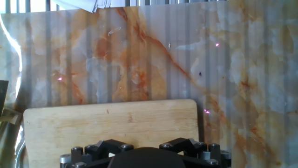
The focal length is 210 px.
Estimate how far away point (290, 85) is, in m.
0.432
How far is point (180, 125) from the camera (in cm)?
40.9
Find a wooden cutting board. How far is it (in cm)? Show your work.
Location: (116, 126)
Endpoints: (25, 139), (197, 127)
Size in pixels = sqrt((197 - 25)^2 + (139 - 127)^2) = 172 px
Real size: about 33.3 cm
Distance from the camera = focal length * real size / size in pixels = 210 * 33.3 / 172 = 40.7 cm
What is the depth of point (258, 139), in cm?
43.1
